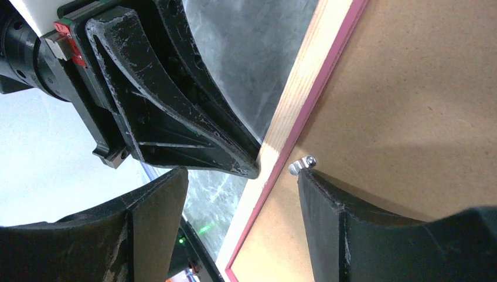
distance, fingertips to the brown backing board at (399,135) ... 83 millimetres
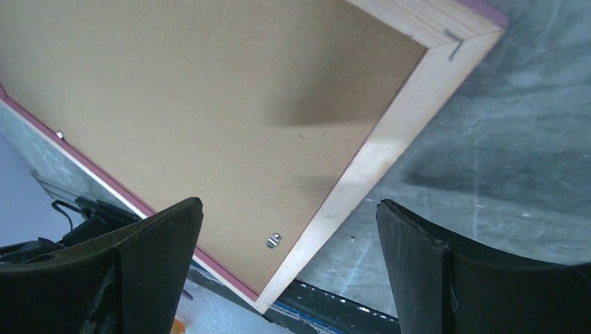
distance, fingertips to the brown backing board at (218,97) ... 86 millimetres
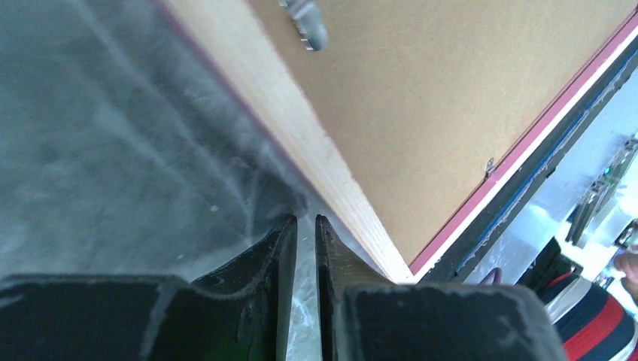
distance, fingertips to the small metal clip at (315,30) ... 81 millimetres
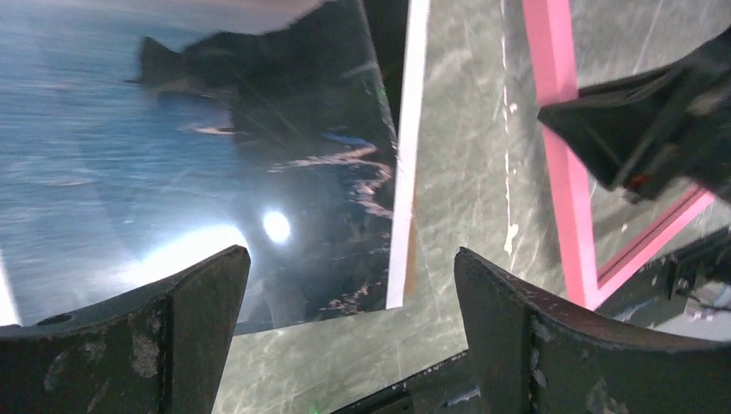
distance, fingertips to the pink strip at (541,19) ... 233 millimetres
